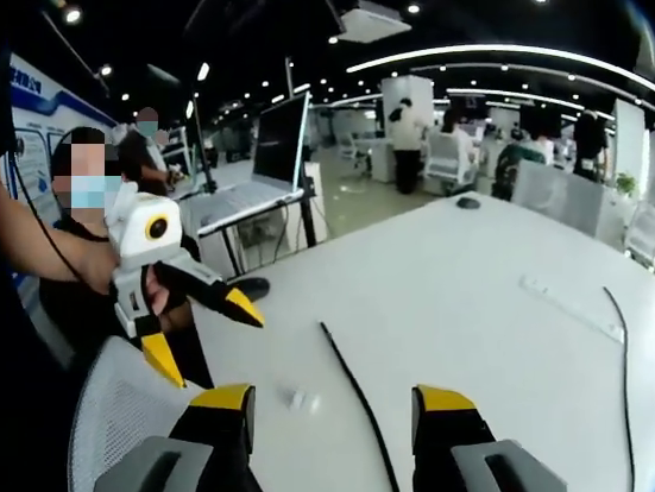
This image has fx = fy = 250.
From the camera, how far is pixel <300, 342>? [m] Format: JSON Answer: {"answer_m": 0.37}
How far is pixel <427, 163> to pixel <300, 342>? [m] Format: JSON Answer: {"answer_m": 2.95}
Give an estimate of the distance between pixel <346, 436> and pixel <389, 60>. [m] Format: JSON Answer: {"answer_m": 5.63}
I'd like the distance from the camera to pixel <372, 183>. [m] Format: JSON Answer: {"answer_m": 4.23}
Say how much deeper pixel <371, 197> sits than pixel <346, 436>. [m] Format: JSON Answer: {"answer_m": 3.33}
